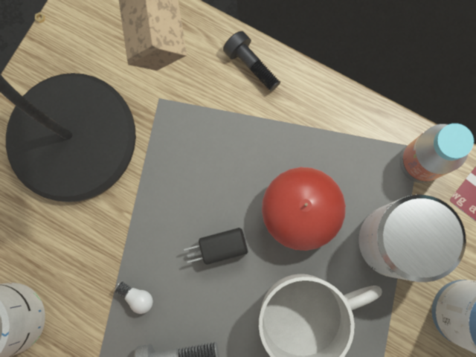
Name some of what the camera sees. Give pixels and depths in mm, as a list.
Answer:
- mug (310, 317): 569 mm
- charger (220, 246): 558 mm

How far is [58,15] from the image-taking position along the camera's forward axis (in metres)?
0.634

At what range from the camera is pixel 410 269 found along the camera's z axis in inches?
18.36

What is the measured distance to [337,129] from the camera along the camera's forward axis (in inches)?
23.55

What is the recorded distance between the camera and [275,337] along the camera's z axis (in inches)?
22.36

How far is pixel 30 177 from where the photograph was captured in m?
0.592

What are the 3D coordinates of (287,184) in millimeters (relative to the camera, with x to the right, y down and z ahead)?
(46, 6, 523)

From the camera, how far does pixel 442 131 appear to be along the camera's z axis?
48.0cm

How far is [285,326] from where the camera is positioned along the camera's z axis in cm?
56.9

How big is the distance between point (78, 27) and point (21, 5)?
3.799 ft

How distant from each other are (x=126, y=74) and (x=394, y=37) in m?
0.672

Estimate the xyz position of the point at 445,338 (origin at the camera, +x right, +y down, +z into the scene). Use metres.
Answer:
(0.208, 0.159, 0.558)

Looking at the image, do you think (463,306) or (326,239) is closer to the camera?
(463,306)

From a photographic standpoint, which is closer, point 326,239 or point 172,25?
point 172,25

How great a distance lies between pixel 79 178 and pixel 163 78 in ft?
0.464

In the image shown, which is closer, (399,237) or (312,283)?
(399,237)

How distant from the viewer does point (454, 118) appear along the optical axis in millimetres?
1320

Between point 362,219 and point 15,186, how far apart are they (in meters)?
0.376
